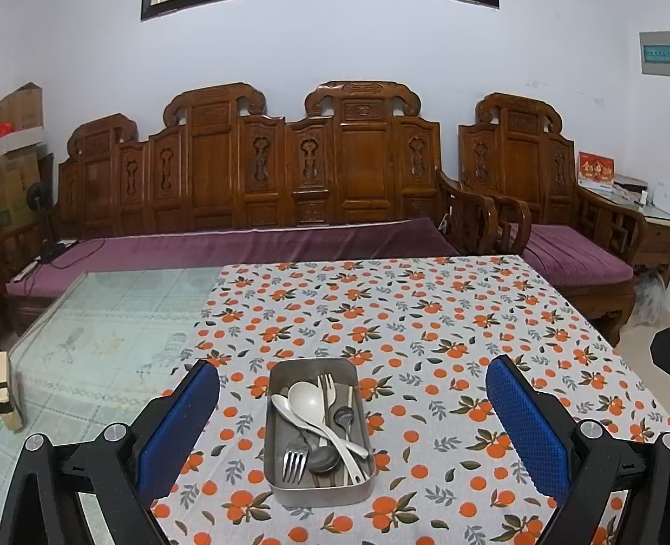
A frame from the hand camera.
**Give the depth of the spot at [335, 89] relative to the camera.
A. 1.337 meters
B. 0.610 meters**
A

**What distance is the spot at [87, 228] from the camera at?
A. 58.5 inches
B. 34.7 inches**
A

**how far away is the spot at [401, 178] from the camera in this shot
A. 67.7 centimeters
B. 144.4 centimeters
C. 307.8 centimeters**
B

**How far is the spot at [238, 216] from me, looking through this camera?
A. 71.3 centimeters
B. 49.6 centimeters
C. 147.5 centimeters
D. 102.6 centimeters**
C

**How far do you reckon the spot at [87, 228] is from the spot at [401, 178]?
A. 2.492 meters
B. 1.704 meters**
B

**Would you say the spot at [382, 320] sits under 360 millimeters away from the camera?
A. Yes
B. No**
B

